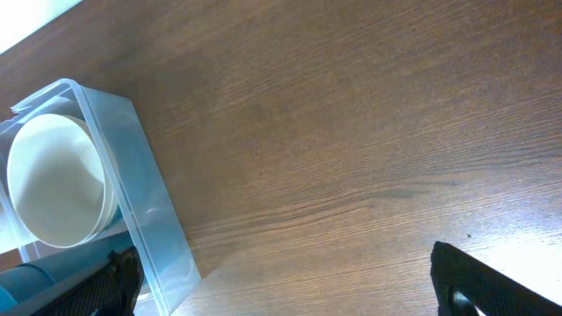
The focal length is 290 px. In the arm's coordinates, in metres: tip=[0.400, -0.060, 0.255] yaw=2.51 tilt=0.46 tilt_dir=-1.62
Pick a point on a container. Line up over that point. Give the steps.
Container: at (65, 99)
Going straight down, the gripper lands at: (337, 176)
Gap right in the picture ≈ -0.323 m
Gap up in the picture ≈ 0.092 m
Picture right, in the arm's axes = (cos(yaw), sin(yaw)) = (cos(2.51), sin(2.51)) = (-0.807, 0.590)
Picture up, in the arm's axes = (-sin(yaw), cos(yaw)) = (-0.590, -0.807)
Move = gap right × picture right + gap up × picture up = -0.323 × (-0.807, 0.590) + 0.092 × (-0.590, -0.807) = (0.206, -0.265) m
Goal = tip + move = (0.400, -0.060) + (0.206, -0.265) = (0.606, -0.325) m
Length of the move = √(0.206² + (-0.265)²) = 0.336 m
Lined up before moving (within 0.02 m)? 0.336 ≥ 0.02, so no
